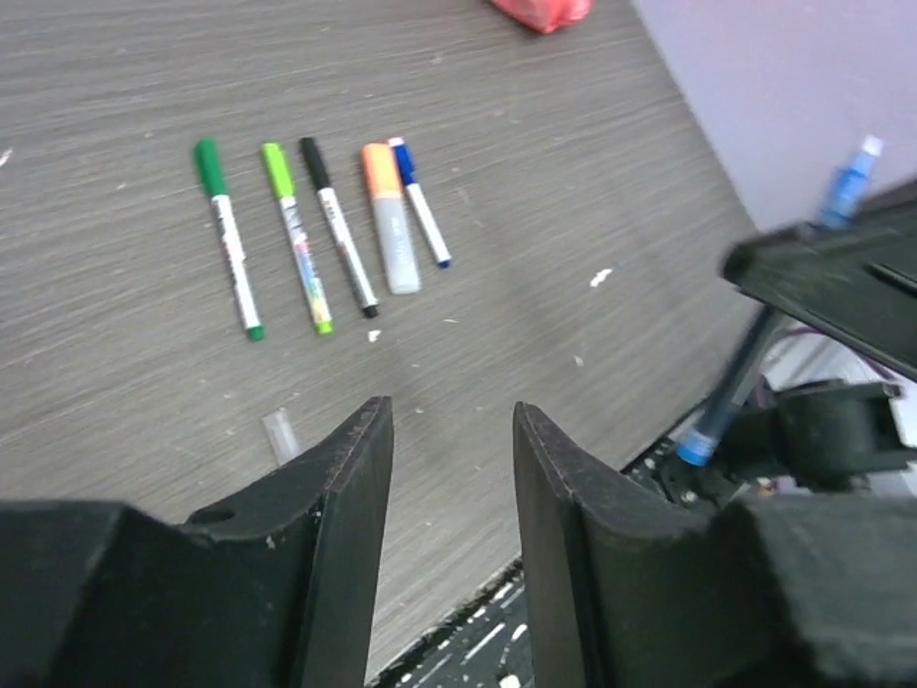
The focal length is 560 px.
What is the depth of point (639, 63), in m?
0.65
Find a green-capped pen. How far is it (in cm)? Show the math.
Location: (278, 171)
Opposite edges: (270, 142), (328, 333)
Size in pixels = √((328 − 270)² + (333 − 142)²) = 200 px
Actual size ≈ 14.2 cm
Distance from the camera = focal length × actual size / size in pixels = 560 × 14.2 / 200 = 39.8 cm
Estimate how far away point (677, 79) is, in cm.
67.8
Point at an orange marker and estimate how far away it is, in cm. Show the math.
Location: (383, 179)
Opposite edges: (376, 144), (406, 293)
Size in pixels = √((406 − 376)² + (293 − 144)²) = 152 px
Actual size ≈ 11.7 cm
Distance from the camera = focal length × actual size / size in pixels = 560 × 11.7 / 152 = 43.1 cm
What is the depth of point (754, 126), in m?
0.67
